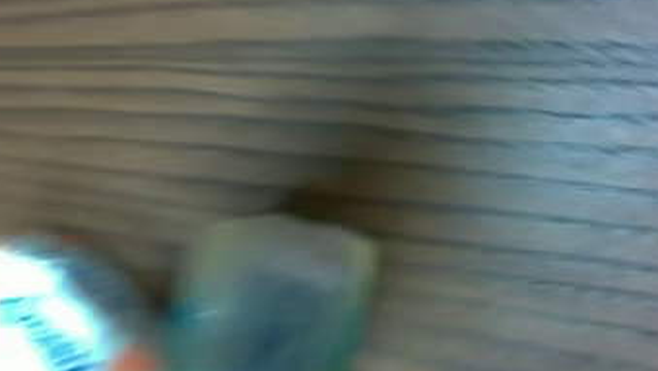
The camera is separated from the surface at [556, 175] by fourteen centimetres.
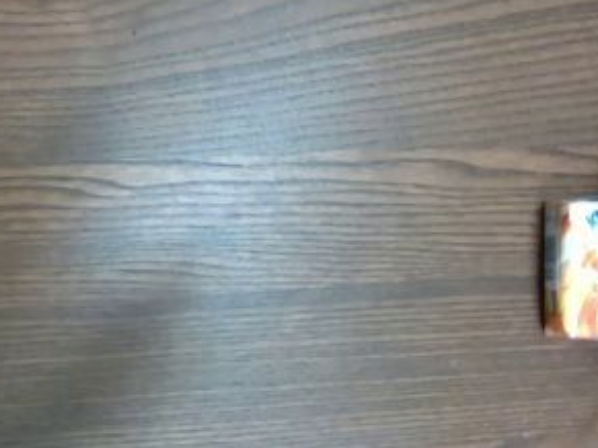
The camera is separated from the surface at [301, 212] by thirty-seven centimetres.
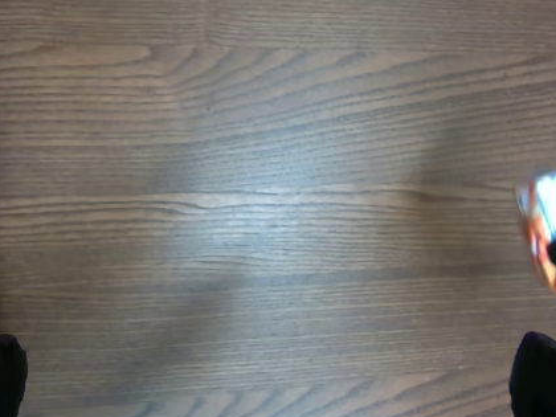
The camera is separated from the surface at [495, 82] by forty-one centimetres.
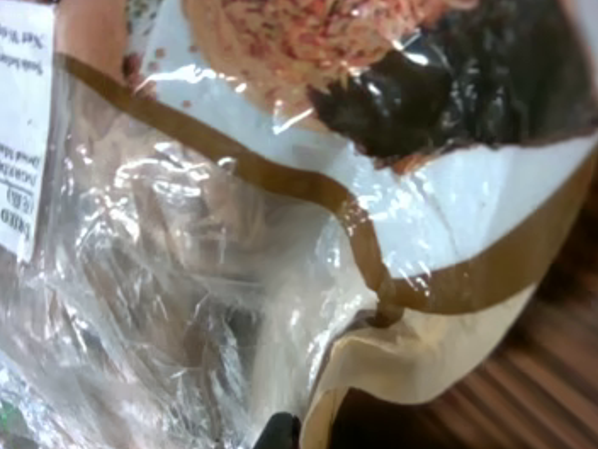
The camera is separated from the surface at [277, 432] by eight centimetres.
